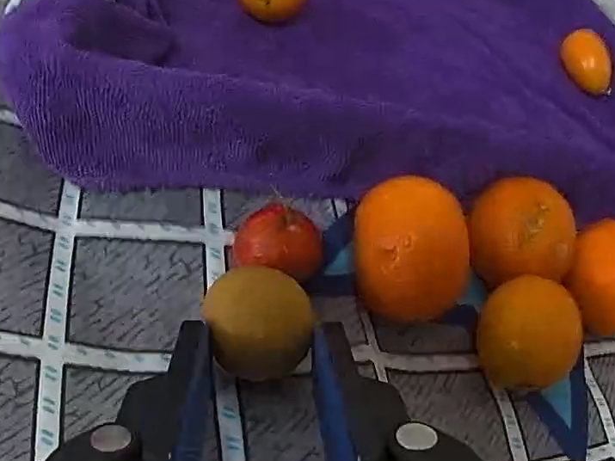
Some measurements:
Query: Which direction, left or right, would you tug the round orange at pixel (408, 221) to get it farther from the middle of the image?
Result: right
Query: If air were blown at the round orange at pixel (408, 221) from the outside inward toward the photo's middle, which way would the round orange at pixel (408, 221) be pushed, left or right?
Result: left
